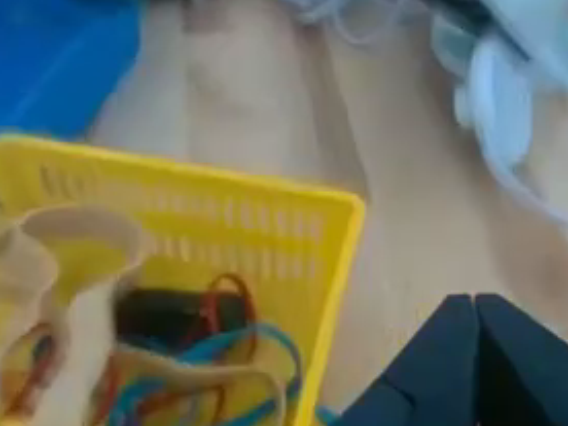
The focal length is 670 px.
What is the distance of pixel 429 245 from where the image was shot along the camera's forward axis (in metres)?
0.311

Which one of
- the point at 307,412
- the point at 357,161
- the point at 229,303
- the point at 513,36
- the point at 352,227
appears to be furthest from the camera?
the point at 357,161

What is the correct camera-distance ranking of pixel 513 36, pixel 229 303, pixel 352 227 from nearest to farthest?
pixel 352 227, pixel 229 303, pixel 513 36

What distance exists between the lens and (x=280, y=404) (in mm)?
256

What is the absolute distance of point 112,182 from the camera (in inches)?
11.25

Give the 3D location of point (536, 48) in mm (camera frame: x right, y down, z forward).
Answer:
(128, -85, 324)

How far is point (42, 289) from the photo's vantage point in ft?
0.908

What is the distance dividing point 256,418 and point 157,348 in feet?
0.156

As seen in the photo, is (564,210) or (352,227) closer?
(352,227)

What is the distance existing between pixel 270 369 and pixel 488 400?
0.613 feet

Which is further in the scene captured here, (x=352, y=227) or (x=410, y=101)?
(x=410, y=101)

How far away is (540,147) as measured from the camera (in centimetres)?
35.1

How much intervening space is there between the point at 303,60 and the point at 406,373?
352mm

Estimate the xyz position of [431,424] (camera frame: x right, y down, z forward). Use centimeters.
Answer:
(1.4, 2.0, 6.2)

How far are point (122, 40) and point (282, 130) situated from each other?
0.100m

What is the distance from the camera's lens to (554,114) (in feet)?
1.210

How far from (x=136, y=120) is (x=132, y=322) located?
13.7 cm

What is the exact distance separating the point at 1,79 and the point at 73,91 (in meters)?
0.079

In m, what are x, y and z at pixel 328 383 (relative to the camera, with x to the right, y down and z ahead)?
(0.018, 0.068, 0.269)

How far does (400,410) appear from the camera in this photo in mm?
66

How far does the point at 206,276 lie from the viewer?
296mm

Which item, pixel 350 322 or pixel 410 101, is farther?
pixel 410 101

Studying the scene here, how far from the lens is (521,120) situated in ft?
1.094
